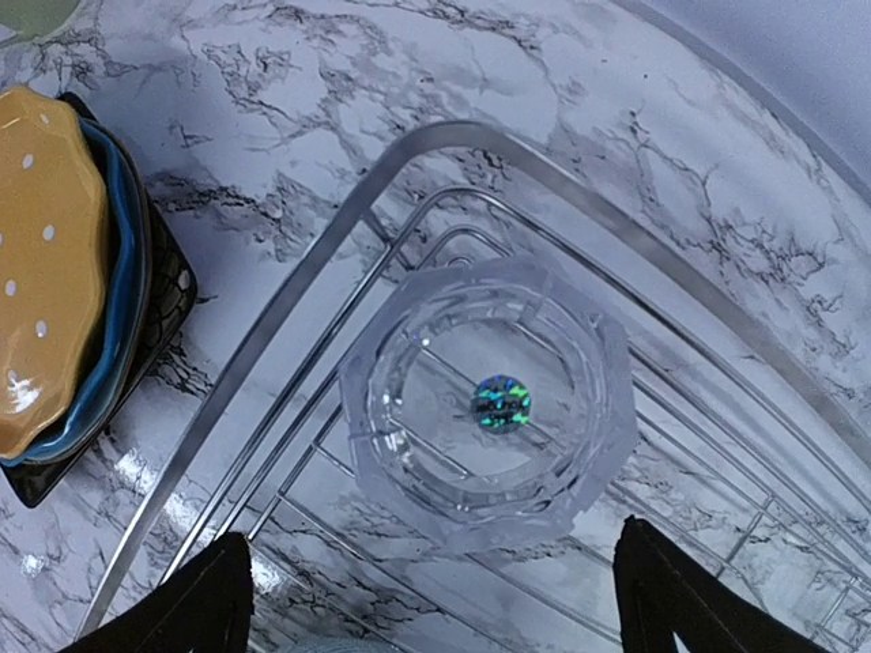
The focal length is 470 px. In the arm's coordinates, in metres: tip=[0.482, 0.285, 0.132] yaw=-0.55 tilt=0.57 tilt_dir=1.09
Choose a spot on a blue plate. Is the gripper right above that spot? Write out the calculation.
Blue plate: at (95, 400)
Spot straight below the gripper: (435, 549)
Error right in the image ≈ -0.155 m
Error up in the image ≈ 0.026 m
Image right, in the arm's axes = (cos(yaw), sin(yaw)) = (cos(-0.55), sin(-0.55)) = (0.853, -0.523)
Image up, in the arm's axes = (-sin(yaw), cos(yaw)) = (0.523, 0.853)
Move = error right · image right + error up · image up = -0.155 · (0.853, -0.523) + 0.026 · (0.523, 0.853) = (-0.119, 0.103) m
New position = tip + move = (0.482, 0.285) + (-0.119, 0.103) = (0.363, 0.388) m
Length of the move = √((-0.119)² + 0.103²) = 0.157 m
Lined up (within 0.02 m)? 0.157 ≥ 0.02, so no
